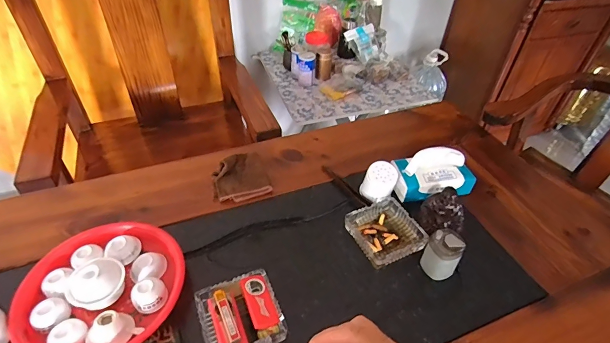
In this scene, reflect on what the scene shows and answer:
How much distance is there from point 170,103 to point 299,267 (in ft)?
3.257

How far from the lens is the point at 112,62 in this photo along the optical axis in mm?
1435

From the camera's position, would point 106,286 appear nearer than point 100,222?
Yes

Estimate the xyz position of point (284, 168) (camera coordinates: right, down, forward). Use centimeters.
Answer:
(-4.7, -0.6, 82.8)

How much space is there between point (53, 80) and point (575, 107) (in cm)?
247.1

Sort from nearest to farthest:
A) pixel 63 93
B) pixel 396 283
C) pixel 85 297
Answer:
1. pixel 85 297
2. pixel 396 283
3. pixel 63 93

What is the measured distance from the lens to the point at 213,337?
1.782 feet

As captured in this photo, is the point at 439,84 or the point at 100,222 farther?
the point at 439,84

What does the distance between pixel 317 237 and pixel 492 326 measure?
1.086 ft

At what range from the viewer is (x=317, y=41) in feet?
5.138

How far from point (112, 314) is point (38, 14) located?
1101 millimetres

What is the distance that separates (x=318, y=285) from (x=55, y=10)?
4.458 ft

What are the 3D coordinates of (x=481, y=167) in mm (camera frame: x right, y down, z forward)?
(407, -9, 821)

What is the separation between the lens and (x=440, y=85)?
179.3 cm

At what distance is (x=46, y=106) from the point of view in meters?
1.148

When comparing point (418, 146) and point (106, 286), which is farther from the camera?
point (418, 146)

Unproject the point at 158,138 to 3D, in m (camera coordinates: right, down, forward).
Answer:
(-0.579, -0.130, 1.408)

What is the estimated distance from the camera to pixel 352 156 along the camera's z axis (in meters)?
0.862

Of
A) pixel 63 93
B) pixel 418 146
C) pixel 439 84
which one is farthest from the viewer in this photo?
pixel 439 84

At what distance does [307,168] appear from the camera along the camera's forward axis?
0.836 metres

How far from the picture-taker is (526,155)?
1.354m

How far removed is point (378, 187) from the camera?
0.730m

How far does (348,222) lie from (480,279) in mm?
252
